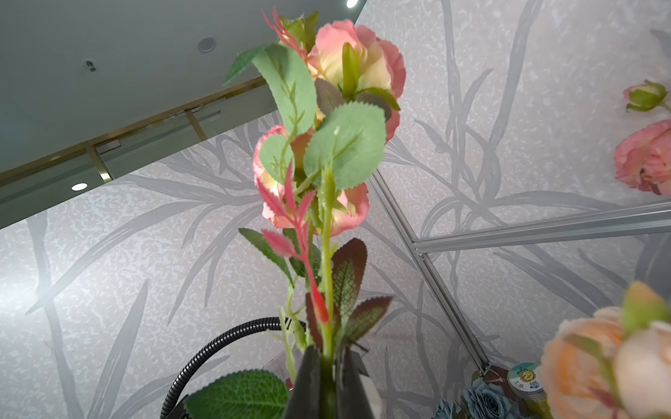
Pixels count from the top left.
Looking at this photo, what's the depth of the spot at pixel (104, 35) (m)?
1.435

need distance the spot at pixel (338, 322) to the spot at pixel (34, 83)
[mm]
2317

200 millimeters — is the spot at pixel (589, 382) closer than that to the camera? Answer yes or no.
yes

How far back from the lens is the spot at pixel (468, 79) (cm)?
49.1

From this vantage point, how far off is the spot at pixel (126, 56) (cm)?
161.0

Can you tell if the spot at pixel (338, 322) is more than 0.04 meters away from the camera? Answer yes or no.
yes

